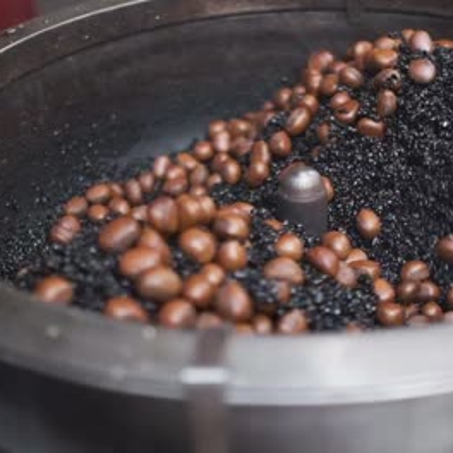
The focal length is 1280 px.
Question: The metal bolt at x=302, y=198 is how far from the camera, in metres? Tell me briefly.
Answer: 1.101 metres from the camera.

Question: Tell me the distance from the viewpoint to the spot at x=421, y=105. [metres] Tell me briefly.
Answer: Approximately 1.144 metres.

Question: For my depth test, please say which of the spot at x=19, y=151 and the spot at x=278, y=374 is the farther object. Tell me briefly.
Answer: The spot at x=19, y=151 is further.

